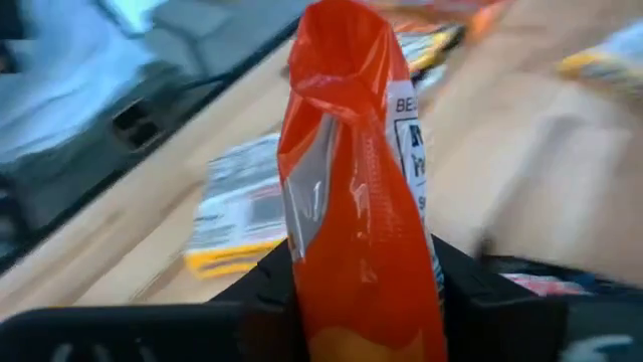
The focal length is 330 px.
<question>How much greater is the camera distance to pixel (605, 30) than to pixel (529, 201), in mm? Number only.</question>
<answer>79</answer>
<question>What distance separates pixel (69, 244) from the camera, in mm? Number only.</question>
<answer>295</answer>
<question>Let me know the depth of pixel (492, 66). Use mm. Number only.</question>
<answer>301</answer>
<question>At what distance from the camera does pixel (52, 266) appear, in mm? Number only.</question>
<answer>284</answer>
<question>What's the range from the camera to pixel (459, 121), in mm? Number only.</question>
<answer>271</answer>
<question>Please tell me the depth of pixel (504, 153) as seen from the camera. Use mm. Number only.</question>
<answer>242</answer>
